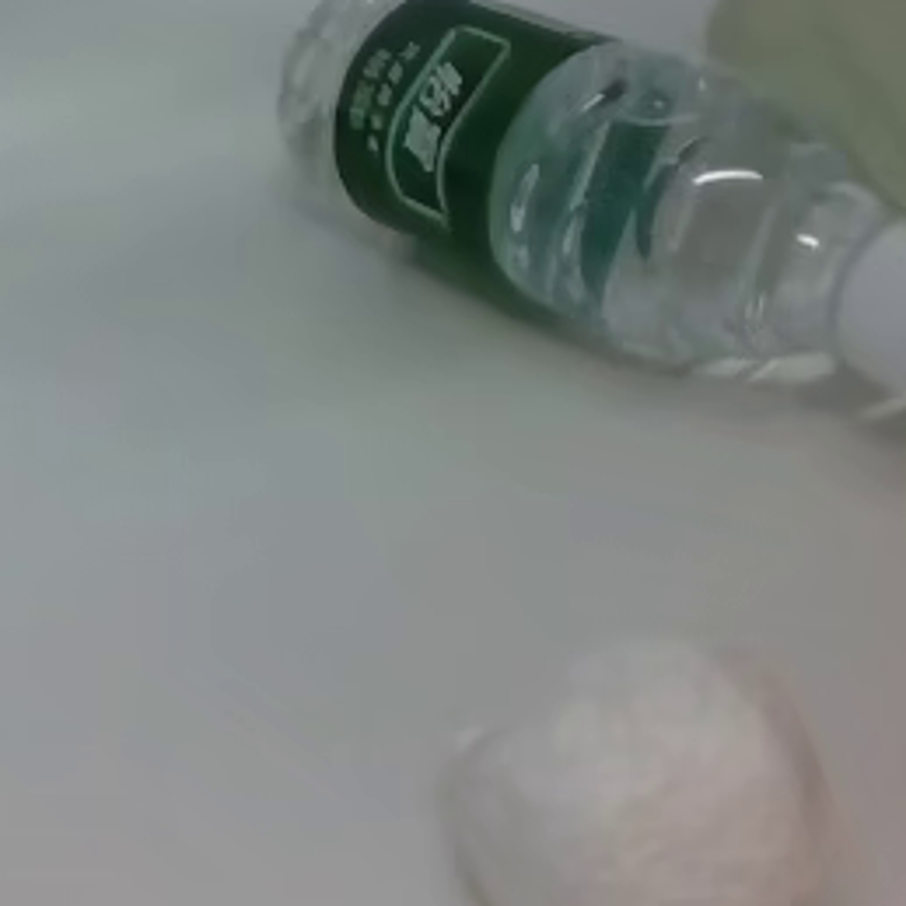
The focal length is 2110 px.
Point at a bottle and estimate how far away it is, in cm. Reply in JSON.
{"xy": [620, 183], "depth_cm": 43.1}
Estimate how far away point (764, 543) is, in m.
0.396
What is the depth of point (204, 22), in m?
0.662
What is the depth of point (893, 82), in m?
0.514
